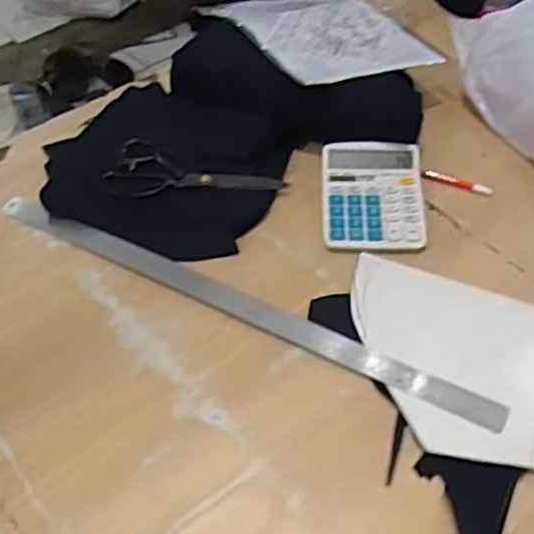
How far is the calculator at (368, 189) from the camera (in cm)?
80.3
